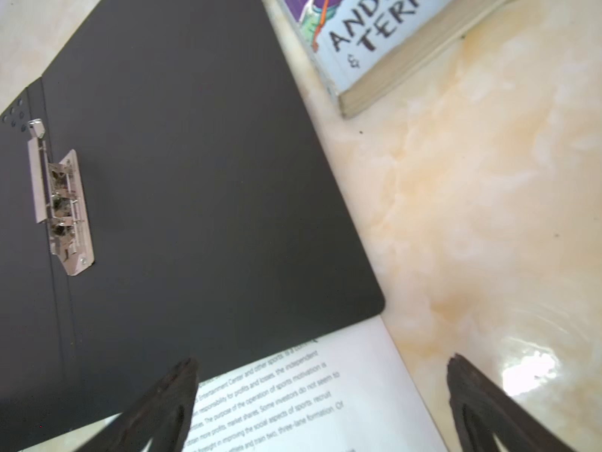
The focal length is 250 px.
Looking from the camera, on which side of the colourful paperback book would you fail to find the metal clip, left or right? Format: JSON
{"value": "right"}

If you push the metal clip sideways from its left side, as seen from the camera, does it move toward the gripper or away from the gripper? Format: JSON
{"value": "toward the gripper"}

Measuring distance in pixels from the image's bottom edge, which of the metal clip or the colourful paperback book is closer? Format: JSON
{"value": "the metal clip"}

